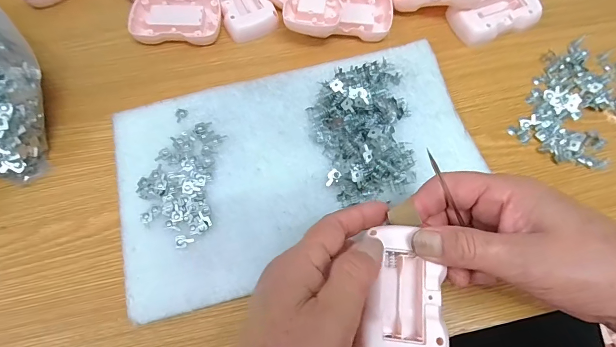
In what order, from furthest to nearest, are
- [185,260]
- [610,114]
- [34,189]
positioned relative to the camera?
[610,114] → [34,189] → [185,260]

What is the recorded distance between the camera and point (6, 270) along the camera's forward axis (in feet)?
0.912

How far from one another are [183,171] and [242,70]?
11.8 cm

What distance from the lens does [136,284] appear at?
26.3 cm

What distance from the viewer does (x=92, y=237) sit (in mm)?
286

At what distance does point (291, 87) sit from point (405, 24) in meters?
0.144

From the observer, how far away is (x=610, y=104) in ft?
1.135

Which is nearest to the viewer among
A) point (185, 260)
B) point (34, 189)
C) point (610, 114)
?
point (185, 260)

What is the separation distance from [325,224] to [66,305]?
0.215 metres

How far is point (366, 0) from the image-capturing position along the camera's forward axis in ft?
1.248

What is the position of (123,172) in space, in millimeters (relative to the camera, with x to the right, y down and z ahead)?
(-158, -1, 298)

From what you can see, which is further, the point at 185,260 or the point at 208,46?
the point at 208,46

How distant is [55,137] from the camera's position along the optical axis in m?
0.317

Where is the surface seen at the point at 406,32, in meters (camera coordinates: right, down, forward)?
(0.100, -0.144, 0.375)

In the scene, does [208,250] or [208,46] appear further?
[208,46]

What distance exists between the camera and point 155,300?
0.844 ft

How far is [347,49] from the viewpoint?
0.363 metres

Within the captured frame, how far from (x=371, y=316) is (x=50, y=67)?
0.375 meters

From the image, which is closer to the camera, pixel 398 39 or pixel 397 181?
pixel 397 181

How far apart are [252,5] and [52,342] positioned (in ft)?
1.166

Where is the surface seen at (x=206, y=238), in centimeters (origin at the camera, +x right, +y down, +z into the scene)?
(-8.1, 5.2, 27.8)

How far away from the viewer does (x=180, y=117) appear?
32.1 centimetres

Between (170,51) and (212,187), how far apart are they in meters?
0.163
